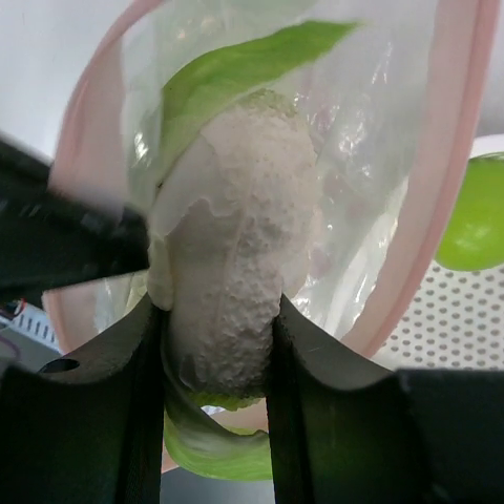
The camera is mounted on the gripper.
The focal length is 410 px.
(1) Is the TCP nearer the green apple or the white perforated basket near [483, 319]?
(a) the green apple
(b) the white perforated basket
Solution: a
